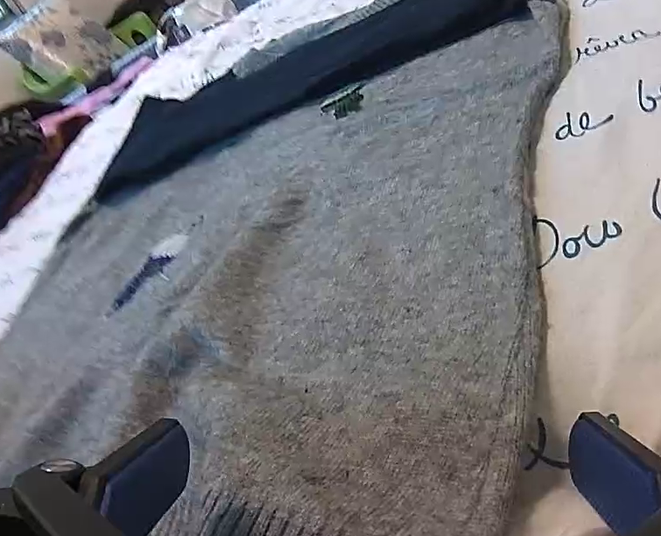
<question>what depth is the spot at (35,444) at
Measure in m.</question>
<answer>0.293</answer>
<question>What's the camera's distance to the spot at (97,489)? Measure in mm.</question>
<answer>95</answer>
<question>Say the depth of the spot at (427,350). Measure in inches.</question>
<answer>7.5</answer>
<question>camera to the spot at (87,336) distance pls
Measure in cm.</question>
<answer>36.3</answer>
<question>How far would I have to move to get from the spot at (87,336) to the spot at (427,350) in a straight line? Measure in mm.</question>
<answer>243</answer>
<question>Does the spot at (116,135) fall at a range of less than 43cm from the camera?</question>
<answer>no</answer>
